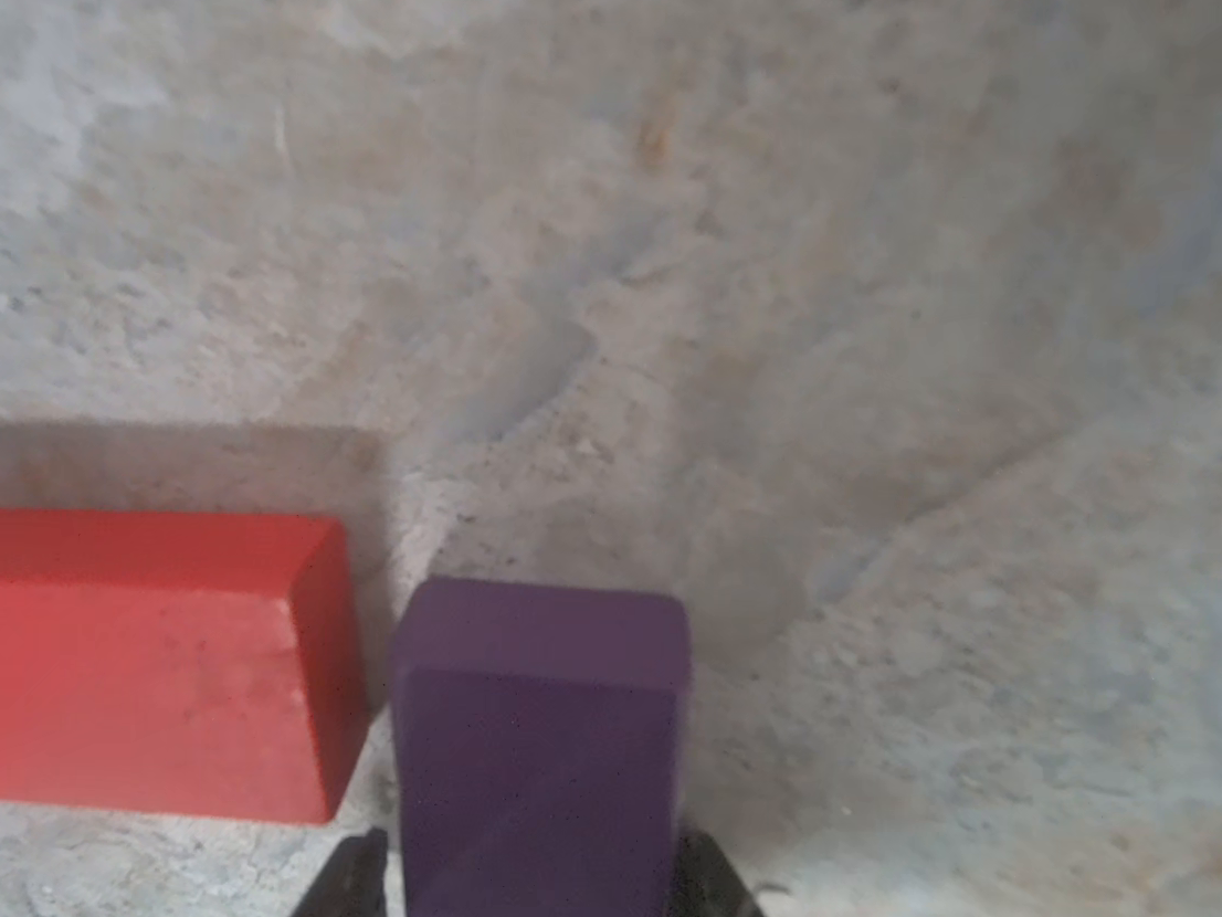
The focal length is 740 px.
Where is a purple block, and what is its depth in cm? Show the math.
Pixel: (533, 776)
Endpoints: (399, 821), (674, 827)
Apparent size = √((674 − 399)² + (827 − 821)²) = 275 px
True size ≈ 2.8 cm
Depth = focal length × true size ÷ apparent size = 740 × 2.8 ÷ 275 = 7.5 cm
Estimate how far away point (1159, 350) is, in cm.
7.0
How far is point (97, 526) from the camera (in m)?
0.086
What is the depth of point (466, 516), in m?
0.086
